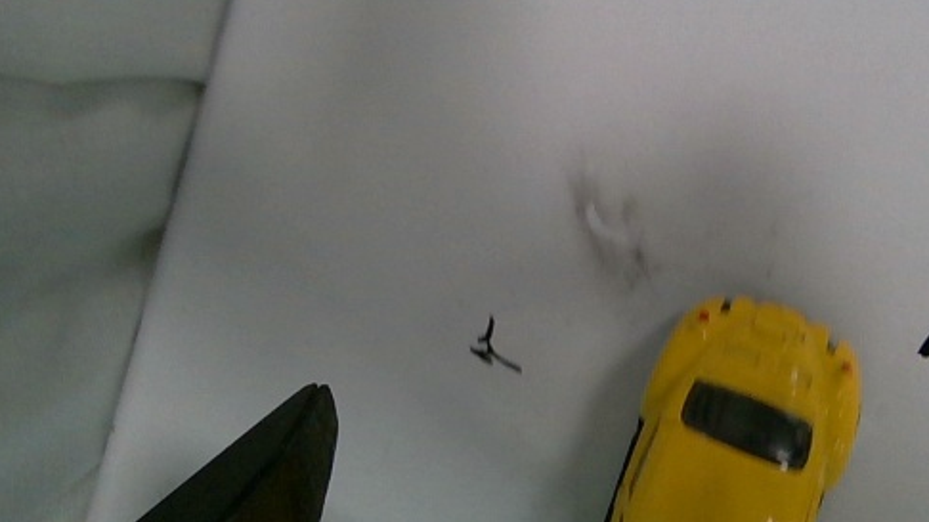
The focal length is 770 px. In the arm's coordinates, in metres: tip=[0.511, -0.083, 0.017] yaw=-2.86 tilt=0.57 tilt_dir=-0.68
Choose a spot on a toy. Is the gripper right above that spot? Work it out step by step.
Toy: pixel (719, 490)
Where the gripper would land: (709, 305)
Error right in the picture ≈ 0.007 m
Error up in the picture ≈ -0.034 m
Picture right, in the arm's axes = (cos(yaw), sin(yaw)) = (cos(-2.86), sin(-2.86)) = (-0.961, -0.278)
Picture up, in the arm's axes = (-sin(yaw), cos(yaw)) = (0.278, -0.961)
Move = error right · picture right + error up · picture up = 0.007 · (-0.961, -0.278) + (-0.034) · (0.278, -0.961) = (-0.016, 0.031) m
Target = tip + move = (0.511, -0.083) + (-0.016, 0.031) = (0.495, -0.052) m
Length of the move = √((-0.016)² + 0.031²) = 0.035 m
Lined up (within 0.02 m)? 0.035 ≥ 0.02, so no
